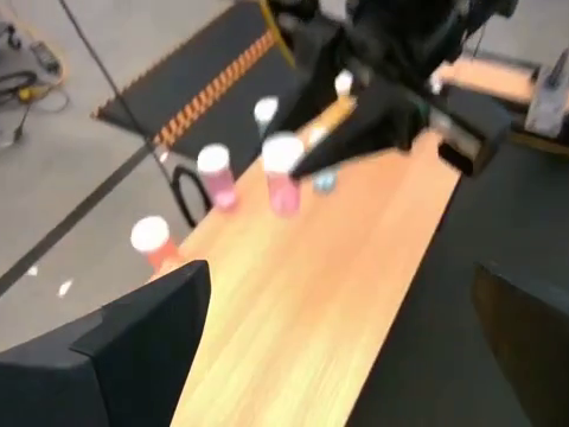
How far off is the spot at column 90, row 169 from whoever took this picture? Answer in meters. 1.845 m
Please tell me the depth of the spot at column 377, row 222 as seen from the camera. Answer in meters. 0.351 m
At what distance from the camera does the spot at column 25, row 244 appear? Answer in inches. 63.3 in
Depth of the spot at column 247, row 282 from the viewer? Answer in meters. 0.325 m
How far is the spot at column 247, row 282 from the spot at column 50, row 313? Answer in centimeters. 138.7 cm
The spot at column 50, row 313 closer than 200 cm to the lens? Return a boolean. true
